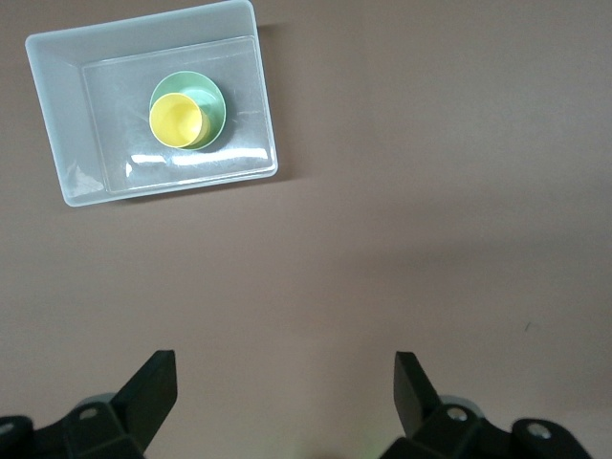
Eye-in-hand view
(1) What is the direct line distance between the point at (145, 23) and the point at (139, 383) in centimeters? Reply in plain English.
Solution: Just about 55.2 cm.
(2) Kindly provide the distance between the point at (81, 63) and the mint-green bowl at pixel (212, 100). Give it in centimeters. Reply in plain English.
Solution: Around 21.9 cm, point to point.
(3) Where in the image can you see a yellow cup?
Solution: (174, 119)
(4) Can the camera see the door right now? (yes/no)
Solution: no
